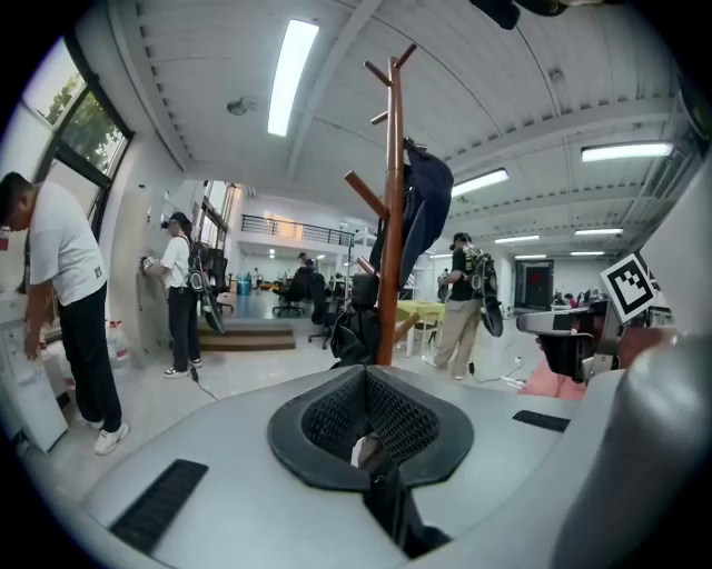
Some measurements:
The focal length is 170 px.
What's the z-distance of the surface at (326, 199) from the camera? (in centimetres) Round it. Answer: About 346 centimetres from the camera.
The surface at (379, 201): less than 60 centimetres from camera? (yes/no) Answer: yes
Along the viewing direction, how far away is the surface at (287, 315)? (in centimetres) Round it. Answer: Close to 317 centimetres.
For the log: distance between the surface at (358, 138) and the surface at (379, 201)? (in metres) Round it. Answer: 2.34 metres
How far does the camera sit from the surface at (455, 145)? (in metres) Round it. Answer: Estimated at 1.63 metres.
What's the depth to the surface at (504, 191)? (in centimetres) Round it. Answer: Approximately 229 centimetres.
